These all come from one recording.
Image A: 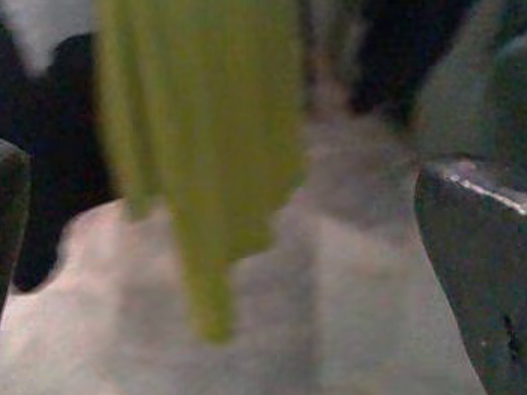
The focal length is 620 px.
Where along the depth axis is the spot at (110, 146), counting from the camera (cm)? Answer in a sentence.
It's 43.8cm away.

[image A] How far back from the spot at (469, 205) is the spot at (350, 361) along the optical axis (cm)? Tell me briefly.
84.4cm behind.

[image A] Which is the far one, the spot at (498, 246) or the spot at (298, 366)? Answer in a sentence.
The spot at (298, 366), it's more distant.

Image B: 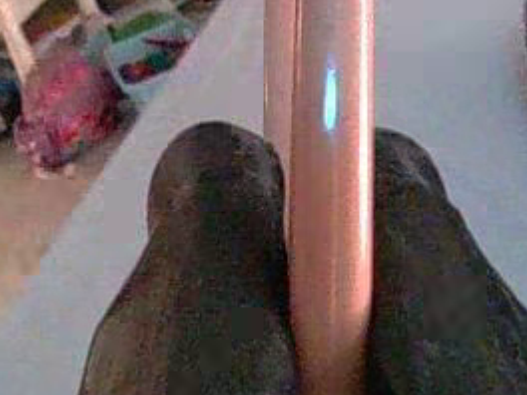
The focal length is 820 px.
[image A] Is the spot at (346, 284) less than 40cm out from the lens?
Nope.

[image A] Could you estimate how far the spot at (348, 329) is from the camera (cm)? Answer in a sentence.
I'd say 95.9cm.

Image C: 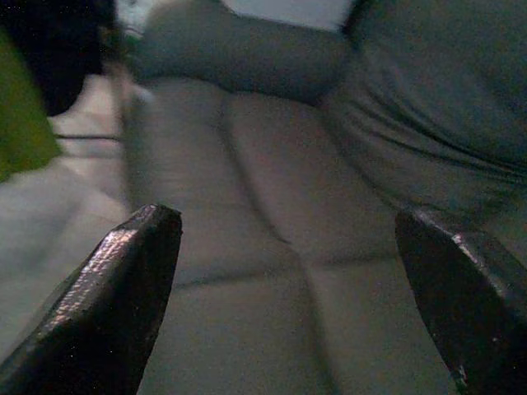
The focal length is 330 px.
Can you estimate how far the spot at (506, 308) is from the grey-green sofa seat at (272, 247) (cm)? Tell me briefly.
Somewhere around 47.0cm.

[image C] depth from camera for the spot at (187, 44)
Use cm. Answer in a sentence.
The camera is 82.7cm from the spot at (187, 44).

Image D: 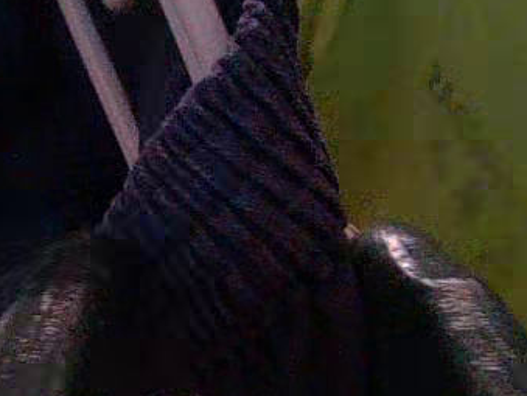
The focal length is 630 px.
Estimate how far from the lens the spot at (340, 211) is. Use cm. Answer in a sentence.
It's 8.8cm away.

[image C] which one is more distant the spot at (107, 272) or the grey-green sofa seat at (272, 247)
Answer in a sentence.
That would be the grey-green sofa seat at (272, 247).

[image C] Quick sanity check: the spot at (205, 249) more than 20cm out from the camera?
Yep.

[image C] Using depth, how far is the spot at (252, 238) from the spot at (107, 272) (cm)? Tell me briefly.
Around 46.5cm, point to point.

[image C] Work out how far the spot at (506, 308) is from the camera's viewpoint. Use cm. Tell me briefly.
About 5.9cm from the camera.

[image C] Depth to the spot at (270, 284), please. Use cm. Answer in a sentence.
The camera is 46.7cm from the spot at (270, 284).

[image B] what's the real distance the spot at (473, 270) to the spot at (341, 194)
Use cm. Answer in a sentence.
It's about 1.3cm.

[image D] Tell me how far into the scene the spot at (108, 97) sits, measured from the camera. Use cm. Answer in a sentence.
The depth is 16.3cm.

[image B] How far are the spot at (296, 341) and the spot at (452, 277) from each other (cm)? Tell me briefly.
Somewhere around 1.3cm.

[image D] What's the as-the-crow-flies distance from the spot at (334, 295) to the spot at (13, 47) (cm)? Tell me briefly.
Roughly 17.0cm.

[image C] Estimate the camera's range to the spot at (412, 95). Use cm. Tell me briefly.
Looks like 73.2cm.

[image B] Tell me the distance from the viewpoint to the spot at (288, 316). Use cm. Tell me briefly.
6.6cm or so.

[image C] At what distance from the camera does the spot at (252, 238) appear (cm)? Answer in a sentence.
That's 52.4cm.

